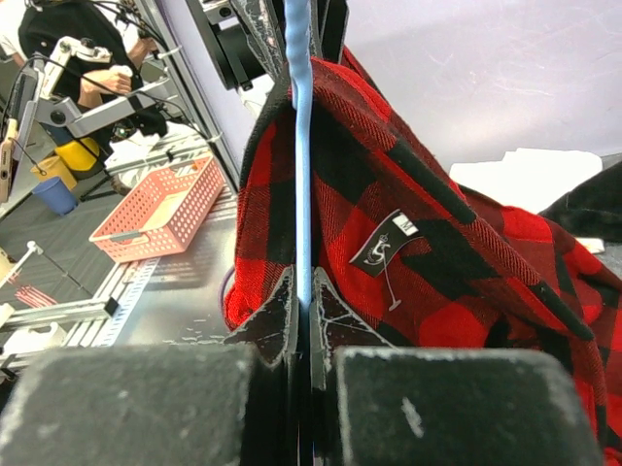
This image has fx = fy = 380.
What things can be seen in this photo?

plaid shirt, basket, gripper, robot arm, cups, white cloth

The spot at pixel <87, 213> and the spot at pixel <447, 164>: which is further from the camera?

spot at pixel <87, 213>

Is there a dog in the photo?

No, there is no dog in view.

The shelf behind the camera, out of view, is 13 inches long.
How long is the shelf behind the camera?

13 inches

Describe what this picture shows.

A gripper's view of a red and black plaid garment beside a metal table, with a basket and a robot arm in the background.

Which sits in front relative to the camera, the pink basket located at <160, 209> or the spot at pixel <211, 342>?

spot at pixel <211, 342>

Is distance camera to the spot at pixel <53, 170> smaller than 1500 millimetres?

Nope

